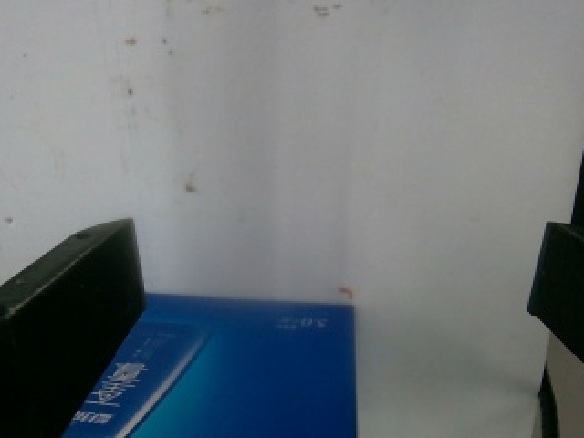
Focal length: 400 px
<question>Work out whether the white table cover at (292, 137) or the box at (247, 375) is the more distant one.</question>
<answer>The white table cover.</answer>
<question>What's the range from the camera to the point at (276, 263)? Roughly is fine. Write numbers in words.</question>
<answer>Twenty-nine centimetres.</answer>
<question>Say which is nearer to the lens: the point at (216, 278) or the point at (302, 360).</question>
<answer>The point at (302, 360).</answer>
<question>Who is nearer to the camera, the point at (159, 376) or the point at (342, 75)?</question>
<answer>The point at (159, 376).</answer>
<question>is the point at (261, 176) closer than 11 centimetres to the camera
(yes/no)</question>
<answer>No.</answer>
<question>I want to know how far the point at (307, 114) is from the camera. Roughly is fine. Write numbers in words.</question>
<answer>Twenty-six centimetres.</answer>
